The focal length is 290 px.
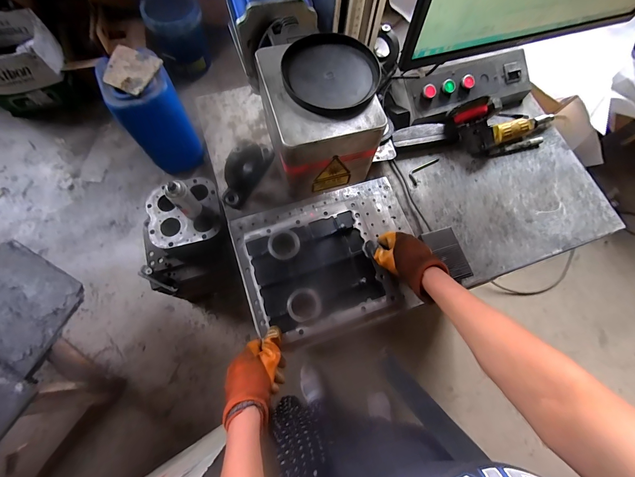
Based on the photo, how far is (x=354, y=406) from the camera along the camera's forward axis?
44.14 inches

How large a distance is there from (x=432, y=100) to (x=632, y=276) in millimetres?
1553

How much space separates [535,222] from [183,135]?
130.2cm

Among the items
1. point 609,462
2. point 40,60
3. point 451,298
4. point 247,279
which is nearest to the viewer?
point 609,462

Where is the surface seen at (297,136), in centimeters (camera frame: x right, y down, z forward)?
(-1.7, -8.8, 25.2)

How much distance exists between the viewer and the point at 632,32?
1.166 meters

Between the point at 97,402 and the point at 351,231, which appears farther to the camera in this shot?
the point at 97,402

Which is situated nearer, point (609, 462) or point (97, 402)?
point (609, 462)

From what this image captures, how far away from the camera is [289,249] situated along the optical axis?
52.6cm

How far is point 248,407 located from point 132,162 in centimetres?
154.1

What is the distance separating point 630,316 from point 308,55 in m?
1.855

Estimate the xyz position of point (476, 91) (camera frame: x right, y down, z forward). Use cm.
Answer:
(36.3, -33.5, 66.3)

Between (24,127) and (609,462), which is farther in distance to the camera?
(24,127)

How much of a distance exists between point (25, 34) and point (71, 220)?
3.245 ft

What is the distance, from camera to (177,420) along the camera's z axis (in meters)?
1.102

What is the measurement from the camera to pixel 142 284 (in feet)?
4.220

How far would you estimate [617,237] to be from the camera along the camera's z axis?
1.485 m

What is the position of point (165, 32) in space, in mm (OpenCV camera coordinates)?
(-736, -998, 1412)

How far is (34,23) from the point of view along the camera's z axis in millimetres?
1366

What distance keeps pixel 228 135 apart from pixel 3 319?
2.667ft

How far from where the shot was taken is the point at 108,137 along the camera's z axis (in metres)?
1.522

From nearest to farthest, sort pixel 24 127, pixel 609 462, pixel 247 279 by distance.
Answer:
1. pixel 609 462
2. pixel 247 279
3. pixel 24 127

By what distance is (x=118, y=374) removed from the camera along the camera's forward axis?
1.138 meters
